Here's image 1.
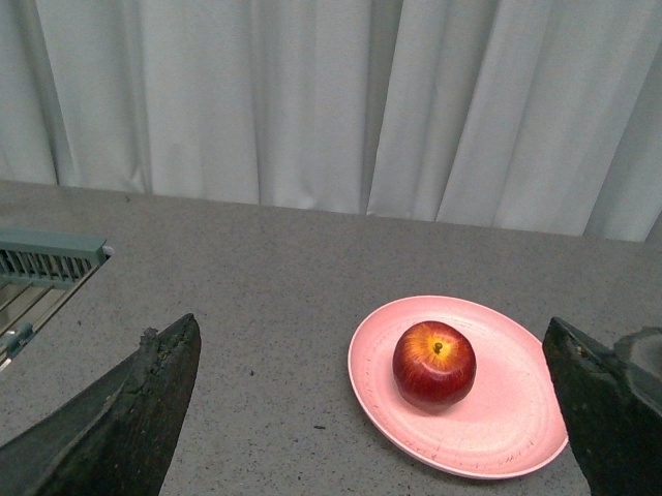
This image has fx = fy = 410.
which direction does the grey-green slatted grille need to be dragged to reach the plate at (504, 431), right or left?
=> Right
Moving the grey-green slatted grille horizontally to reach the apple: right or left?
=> Right
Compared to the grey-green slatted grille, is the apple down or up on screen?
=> Down
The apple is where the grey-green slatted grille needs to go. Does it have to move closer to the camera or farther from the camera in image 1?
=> Closer
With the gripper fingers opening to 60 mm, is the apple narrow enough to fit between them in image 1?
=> No
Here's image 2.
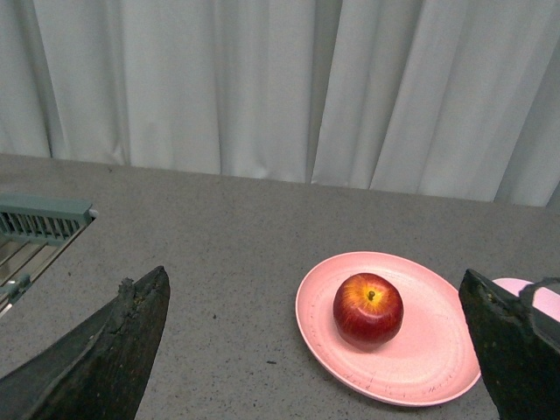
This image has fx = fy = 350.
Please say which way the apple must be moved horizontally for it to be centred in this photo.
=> Left
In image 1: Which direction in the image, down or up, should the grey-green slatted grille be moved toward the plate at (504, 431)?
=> Down
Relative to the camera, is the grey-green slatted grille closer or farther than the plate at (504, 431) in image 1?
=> Farther
